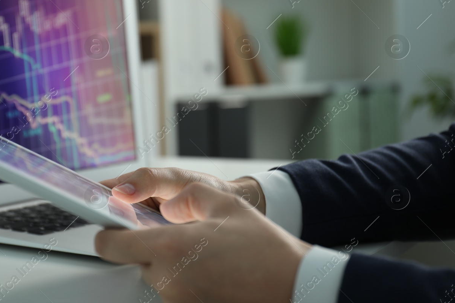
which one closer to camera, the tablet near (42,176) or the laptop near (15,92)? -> the tablet
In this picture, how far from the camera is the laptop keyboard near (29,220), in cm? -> 73.5 cm
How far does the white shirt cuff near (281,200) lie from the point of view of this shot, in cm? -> 70.0 cm
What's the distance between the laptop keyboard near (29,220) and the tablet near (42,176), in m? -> 0.187 m
